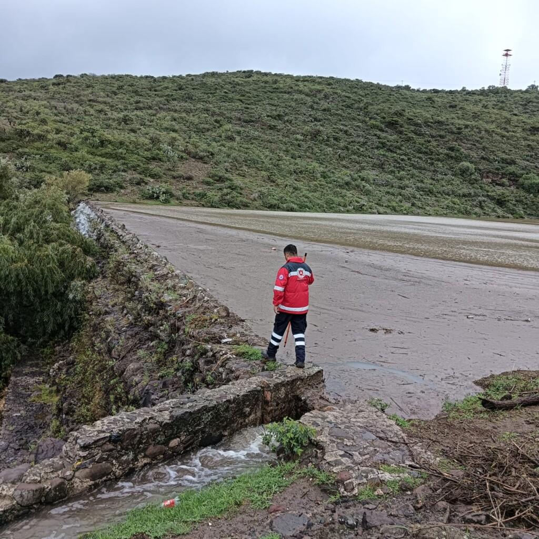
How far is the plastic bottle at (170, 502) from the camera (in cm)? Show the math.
Endpoints: (161, 506), (178, 500)
Real size ≈ 17.6 cm
Size in the image = √((178 - 161)² + (506 - 500)²) = 18 px
Focal length ≈ 440 px
Depth = focal length · real size / size in the image = 440 · 17.6 / 18 = 430.2 cm
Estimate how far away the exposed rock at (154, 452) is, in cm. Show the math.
Endpoints: (145, 453), (165, 450)
Real size ≈ 22.7 cm
Size in the image = √((165 - 145)² + (453 - 450)²) = 20 px
Depth = focal length · real size / size in the image = 440 · 22.7 / 20 = 499.4 cm
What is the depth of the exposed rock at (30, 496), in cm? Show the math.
Endpoints: (13, 495), (43, 495)
Real size ≈ 27.6 cm
Size in the image = 43 - 13 = 30 px
Depth = focal length · real size / size in the image = 440 · 27.6 / 30 = 404.8 cm
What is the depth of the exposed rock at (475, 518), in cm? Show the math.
Endpoints: (462, 516), (487, 519)
Real size ≈ 20.2 cm
Size in the image = √((487 - 462)² + (519 - 516)²) = 25 px
Depth = focal length · real size / size in the image = 440 · 20.2 / 25 = 355.5 cm
